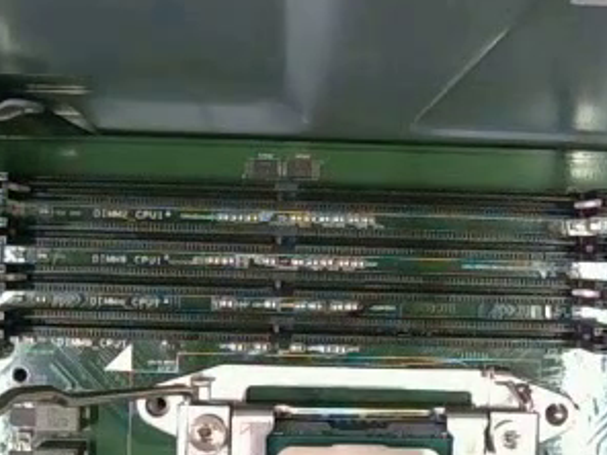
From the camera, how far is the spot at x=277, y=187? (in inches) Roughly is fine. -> 8 inches
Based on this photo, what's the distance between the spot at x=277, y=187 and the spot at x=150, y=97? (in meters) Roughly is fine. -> 0.04 meters
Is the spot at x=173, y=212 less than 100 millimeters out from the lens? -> no
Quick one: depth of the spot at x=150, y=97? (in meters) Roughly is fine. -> 0.17 meters
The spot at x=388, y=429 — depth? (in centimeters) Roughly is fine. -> 19 centimeters
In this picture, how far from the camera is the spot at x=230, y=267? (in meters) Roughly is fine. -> 0.19 meters
